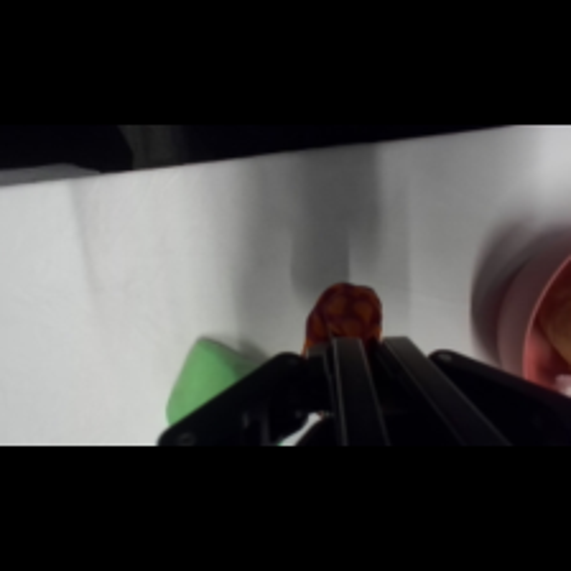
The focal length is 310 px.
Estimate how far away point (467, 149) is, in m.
0.230
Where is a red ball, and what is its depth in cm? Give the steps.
Location: (345, 314)
Opposite edges: (306, 321), (381, 306)
Size in the image = sqrt((381 - 306)**2 + (321 - 306)**2) = 76 px
Real size ~ 3.7 cm
Distance from the camera = focal length * real size / size in the image = 310 * 3.7 / 76 = 15.1 cm
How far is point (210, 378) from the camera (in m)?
0.231
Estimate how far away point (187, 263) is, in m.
0.243
